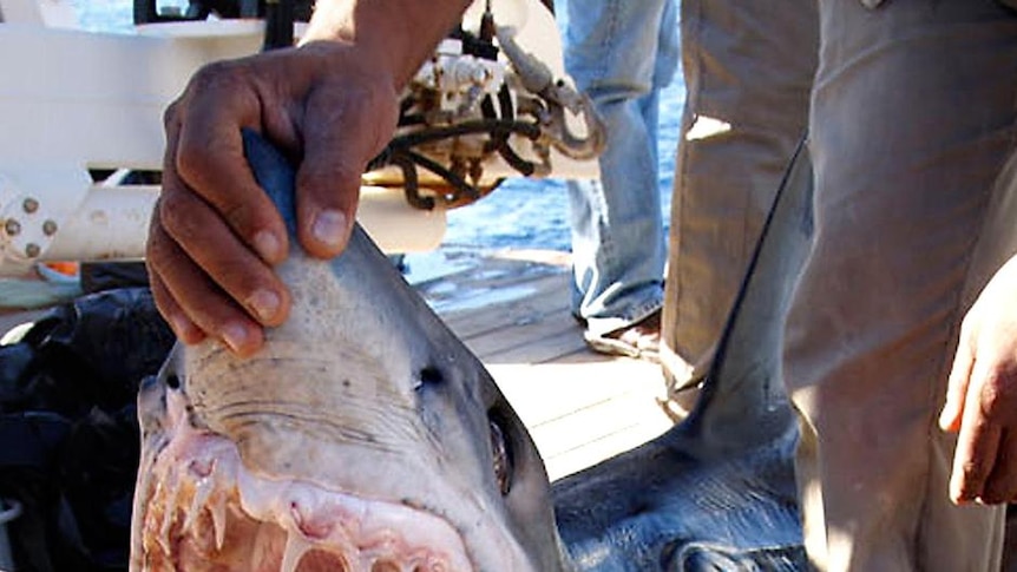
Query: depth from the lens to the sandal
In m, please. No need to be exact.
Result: about 4.6 metres
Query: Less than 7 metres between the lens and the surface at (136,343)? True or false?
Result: true
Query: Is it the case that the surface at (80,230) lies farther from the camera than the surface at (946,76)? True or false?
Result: true
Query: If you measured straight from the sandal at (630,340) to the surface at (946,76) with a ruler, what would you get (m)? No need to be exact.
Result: about 2.5 metres
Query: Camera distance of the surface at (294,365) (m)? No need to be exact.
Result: about 1.8 metres
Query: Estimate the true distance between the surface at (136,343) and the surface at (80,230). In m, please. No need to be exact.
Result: about 0.2 metres
